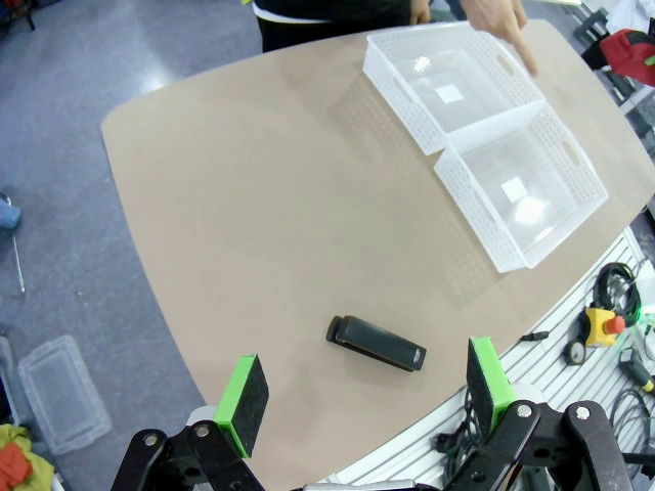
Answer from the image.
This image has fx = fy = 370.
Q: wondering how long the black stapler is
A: I'd guess 12.4 centimetres.
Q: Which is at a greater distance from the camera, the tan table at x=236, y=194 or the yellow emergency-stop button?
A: The yellow emergency-stop button is further.
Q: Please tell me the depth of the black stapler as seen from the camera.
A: Somewhere near 41.0 centimetres.
